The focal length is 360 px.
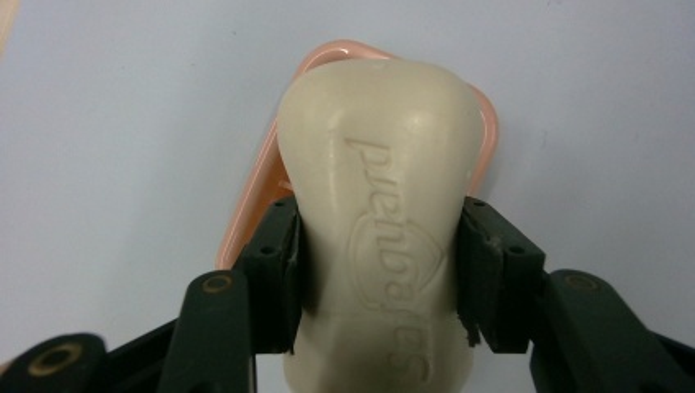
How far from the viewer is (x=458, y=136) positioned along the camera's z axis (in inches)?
3.19

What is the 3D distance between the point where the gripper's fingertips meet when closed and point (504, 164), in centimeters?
7.9

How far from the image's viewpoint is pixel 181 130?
0.659ft

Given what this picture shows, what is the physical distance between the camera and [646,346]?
0.172ft

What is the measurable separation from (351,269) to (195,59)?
0.17 meters

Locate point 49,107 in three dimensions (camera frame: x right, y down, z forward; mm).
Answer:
(-190, -57, 225)

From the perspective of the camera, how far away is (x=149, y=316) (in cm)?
20.5

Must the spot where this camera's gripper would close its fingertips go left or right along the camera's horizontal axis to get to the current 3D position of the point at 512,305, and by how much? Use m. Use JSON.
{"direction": "right", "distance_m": 0.024}

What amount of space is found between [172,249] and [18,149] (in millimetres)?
134

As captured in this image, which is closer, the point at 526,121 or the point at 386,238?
the point at 386,238

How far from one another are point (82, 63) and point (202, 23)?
0.09 metres

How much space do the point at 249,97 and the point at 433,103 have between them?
136 mm

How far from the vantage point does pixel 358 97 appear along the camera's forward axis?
0.08 metres

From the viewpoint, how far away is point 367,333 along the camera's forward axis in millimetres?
81

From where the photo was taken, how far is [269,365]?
0.612 ft

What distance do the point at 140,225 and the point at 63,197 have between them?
62 mm

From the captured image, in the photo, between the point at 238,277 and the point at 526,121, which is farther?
the point at 526,121

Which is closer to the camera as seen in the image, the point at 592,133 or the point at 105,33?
the point at 592,133

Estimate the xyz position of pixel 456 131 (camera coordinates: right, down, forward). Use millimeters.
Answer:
(25, -15, 81)

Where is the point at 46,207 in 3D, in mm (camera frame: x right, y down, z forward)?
(-192, 7, 225)

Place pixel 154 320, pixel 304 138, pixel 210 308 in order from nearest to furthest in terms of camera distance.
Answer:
pixel 210 308 < pixel 304 138 < pixel 154 320

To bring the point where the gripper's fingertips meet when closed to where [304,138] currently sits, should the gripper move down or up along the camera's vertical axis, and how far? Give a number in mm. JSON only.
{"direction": "up", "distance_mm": 21}

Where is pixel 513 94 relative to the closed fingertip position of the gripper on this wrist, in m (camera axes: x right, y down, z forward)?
(0.065, -0.053, 0.045)

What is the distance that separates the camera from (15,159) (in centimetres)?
23.2

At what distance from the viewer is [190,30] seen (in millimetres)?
200

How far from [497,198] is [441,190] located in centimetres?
9.1

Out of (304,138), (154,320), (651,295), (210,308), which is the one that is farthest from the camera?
(154,320)
